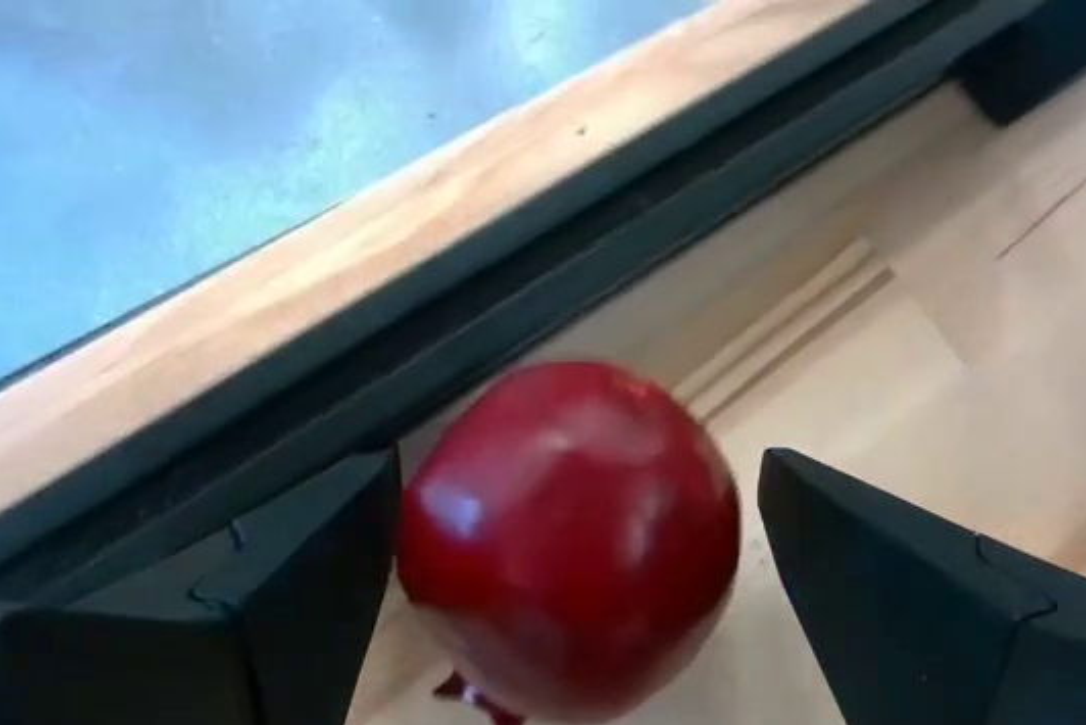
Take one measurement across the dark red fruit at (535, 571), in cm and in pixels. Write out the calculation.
Actual size ≈ 4.9 cm
Opposite edges: (447, 652), (699, 425)
Size in pixels = √((699 − 447)² + (652 − 425)²) = 339 px
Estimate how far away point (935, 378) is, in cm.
14.2
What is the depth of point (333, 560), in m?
0.079
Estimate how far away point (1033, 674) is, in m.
0.056
